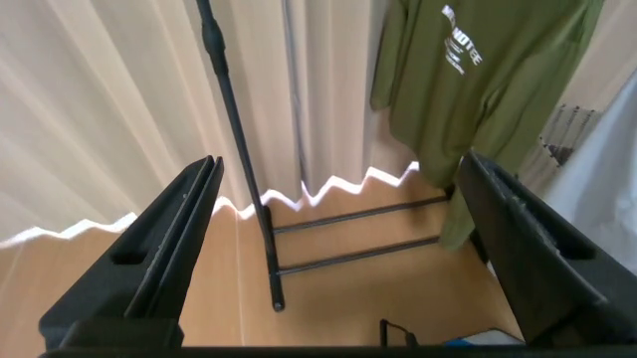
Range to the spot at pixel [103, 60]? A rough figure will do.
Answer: I'd estimate 0.77 metres.
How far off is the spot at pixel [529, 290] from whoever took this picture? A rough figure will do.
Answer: Its depth is about 0.11 metres.
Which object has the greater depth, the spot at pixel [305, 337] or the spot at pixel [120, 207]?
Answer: The spot at pixel [120, 207] is deeper.
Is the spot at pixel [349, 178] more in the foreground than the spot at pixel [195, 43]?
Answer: No
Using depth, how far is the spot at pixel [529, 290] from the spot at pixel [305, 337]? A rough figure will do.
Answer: roughly 1.02 metres
